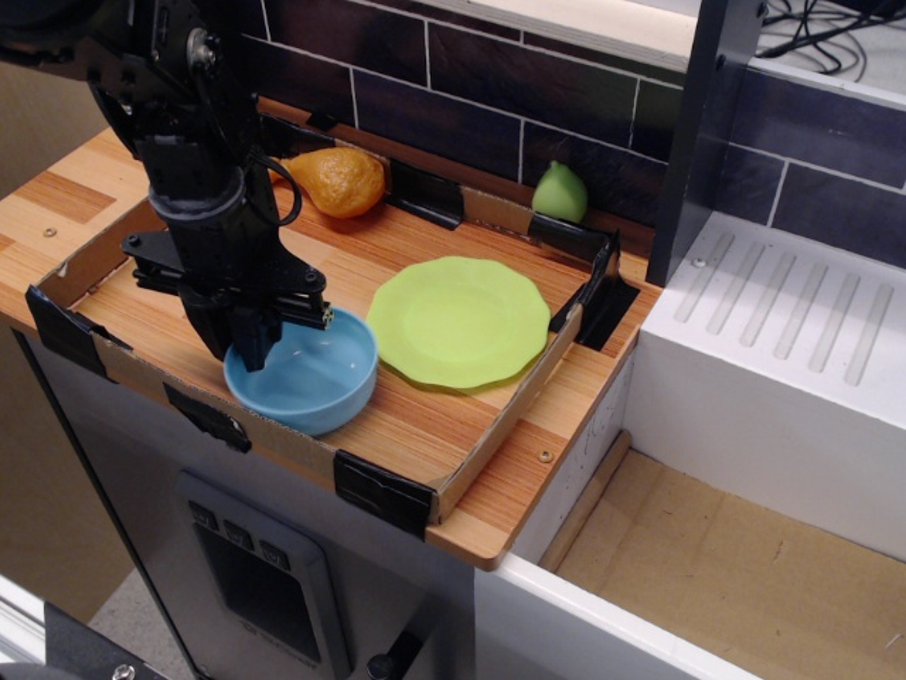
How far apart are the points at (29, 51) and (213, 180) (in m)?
0.084
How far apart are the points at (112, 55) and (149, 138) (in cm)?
6.2
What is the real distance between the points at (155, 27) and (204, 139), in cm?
5.5
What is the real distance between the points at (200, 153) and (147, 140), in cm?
2.0
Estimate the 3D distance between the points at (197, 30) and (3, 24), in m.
0.084
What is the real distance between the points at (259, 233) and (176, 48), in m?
0.112
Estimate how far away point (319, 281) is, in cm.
38.9
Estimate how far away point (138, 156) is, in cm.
35.3
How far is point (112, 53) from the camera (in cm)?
27.1
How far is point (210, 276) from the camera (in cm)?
39.3
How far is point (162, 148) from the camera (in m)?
0.335
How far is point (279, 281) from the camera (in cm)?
39.0
